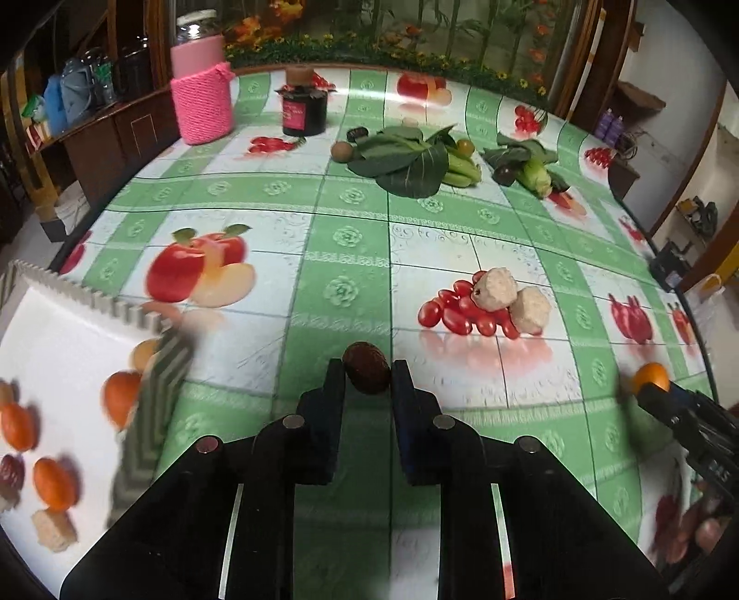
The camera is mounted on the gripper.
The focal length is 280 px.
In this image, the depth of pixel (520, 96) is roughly 35.1 in.
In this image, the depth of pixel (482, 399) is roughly 5.6 in.
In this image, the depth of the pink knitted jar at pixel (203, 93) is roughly 8.9 in.
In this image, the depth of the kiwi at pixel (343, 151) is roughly 10.0 in.
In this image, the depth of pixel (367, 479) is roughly 4.4 in.
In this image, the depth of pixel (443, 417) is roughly 3.1 in.
